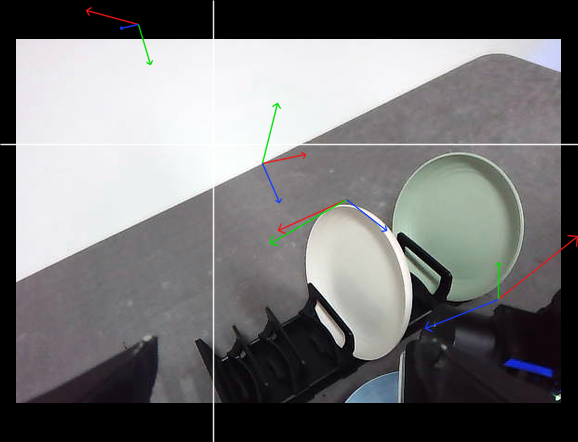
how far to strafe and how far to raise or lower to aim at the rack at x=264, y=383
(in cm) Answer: 3.3 cm to the left, 26.8 cm down
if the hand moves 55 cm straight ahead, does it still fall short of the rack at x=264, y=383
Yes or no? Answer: No
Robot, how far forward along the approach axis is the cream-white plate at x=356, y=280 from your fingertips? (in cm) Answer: 40.0 cm
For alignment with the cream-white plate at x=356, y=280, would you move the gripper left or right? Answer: Right
